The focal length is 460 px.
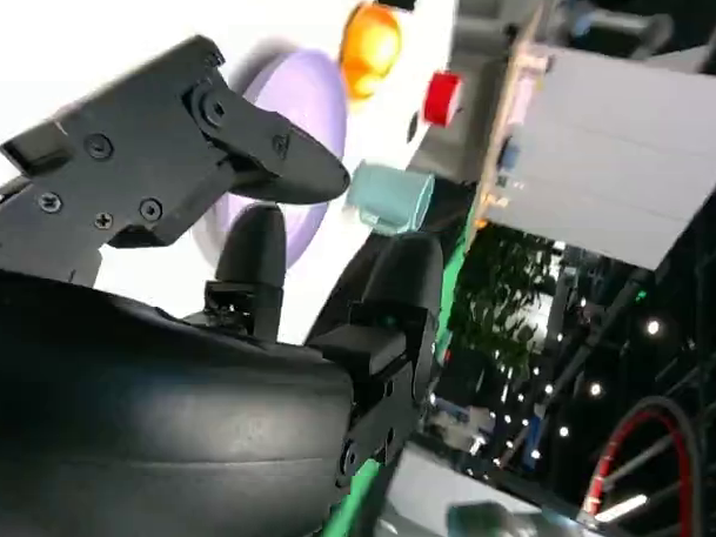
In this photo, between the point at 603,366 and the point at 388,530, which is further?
the point at 603,366

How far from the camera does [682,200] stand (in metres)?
2.079

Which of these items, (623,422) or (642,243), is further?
(623,422)

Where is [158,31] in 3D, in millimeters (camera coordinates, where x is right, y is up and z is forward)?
(-106, 126, 244)

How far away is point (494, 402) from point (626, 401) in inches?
93.53

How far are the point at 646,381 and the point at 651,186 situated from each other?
330.7 cm

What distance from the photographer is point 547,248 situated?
13.364ft

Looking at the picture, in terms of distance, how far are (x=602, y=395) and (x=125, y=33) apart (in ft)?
18.358

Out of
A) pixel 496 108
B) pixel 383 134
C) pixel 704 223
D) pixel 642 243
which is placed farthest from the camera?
pixel 704 223

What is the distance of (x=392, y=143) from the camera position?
0.714 m

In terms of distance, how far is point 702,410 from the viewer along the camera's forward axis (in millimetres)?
3399

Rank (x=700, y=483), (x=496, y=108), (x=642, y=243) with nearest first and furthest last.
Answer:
1. (x=496, y=108)
2. (x=642, y=243)
3. (x=700, y=483)

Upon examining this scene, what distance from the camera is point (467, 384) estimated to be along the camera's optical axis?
318.6cm

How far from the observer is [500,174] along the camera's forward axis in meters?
2.281

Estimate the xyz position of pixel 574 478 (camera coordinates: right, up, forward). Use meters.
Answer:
(2.434, -2.375, 5.112)

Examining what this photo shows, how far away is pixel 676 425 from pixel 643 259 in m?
2.204

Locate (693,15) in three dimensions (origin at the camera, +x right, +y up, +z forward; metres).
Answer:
(1.495, 1.132, 2.047)

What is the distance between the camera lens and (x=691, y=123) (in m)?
1.814

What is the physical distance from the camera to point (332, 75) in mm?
403

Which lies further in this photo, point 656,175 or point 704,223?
point 704,223

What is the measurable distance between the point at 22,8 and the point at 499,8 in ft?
6.609

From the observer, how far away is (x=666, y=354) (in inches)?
171.98

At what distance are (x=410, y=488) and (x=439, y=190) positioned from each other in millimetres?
1022
